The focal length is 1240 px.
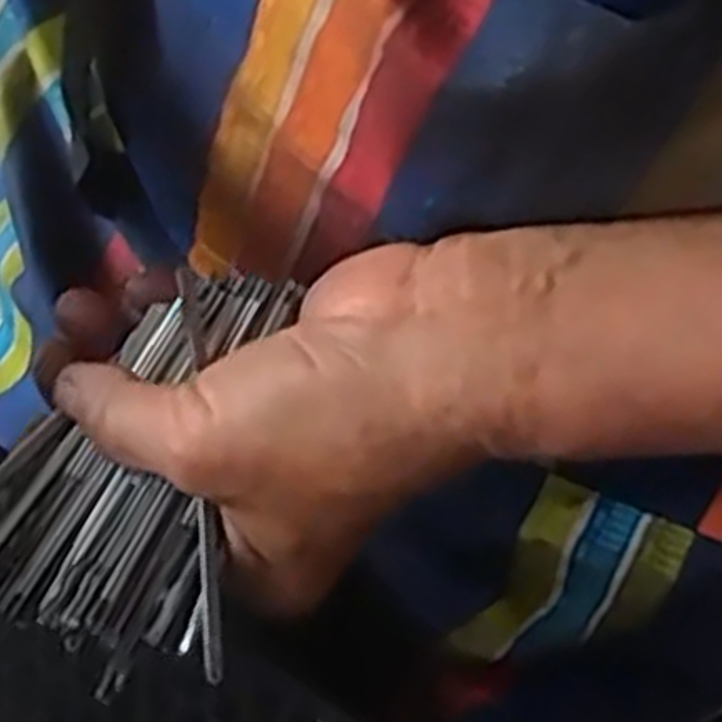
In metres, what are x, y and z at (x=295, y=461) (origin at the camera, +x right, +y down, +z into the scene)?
(-0.015, 0.023, 0.281)

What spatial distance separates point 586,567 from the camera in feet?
1.418

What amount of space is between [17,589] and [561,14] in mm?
190

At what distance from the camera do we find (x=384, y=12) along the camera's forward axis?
0.895 feet

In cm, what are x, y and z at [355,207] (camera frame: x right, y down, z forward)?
(-0.2, -4.0, 32.8)

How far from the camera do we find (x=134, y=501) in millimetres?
309

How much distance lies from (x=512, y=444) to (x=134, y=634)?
10.1 centimetres

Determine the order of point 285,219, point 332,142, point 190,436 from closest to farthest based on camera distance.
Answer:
1. point 190,436
2. point 332,142
3. point 285,219

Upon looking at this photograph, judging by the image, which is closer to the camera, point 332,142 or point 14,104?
point 332,142

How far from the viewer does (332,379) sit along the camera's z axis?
27.8 cm

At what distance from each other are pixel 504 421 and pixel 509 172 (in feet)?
0.194

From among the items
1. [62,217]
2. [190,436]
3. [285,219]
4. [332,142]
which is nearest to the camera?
[190,436]

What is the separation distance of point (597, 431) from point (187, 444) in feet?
0.299

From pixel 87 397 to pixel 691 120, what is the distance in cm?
15.4

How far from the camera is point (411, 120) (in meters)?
0.288

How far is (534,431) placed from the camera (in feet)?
0.909

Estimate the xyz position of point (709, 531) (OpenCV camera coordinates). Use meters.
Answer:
(0.112, 0.056, 0.422)

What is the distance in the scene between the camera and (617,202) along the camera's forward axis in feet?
0.972

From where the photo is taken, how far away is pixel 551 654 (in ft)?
1.486

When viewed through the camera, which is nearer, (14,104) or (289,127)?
(289,127)

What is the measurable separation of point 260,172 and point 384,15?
0.083m

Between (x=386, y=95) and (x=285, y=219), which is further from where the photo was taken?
(x=285, y=219)

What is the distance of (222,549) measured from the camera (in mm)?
306
